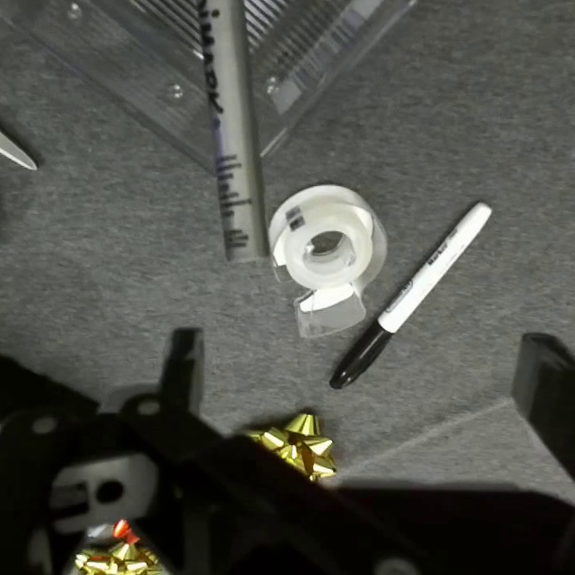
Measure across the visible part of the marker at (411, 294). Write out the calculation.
Physical size ≈ 13.7 cm
Edges: (335, 387), (486, 204)
Size in the image = √((486 − 335)² + (387 − 204)²) = 237 px
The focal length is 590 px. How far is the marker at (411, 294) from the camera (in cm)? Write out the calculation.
Distance = focal length × physical size ÷ size in the image = 590 × 13.7 ÷ 237 = 34.1 cm
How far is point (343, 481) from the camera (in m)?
0.43
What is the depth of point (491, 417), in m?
0.41
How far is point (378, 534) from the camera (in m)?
0.07
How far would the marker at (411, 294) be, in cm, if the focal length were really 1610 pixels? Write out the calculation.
Distance = focal length × physical size ÷ size in the image = 1610 × 13.7 ÷ 237 = 93.1 cm
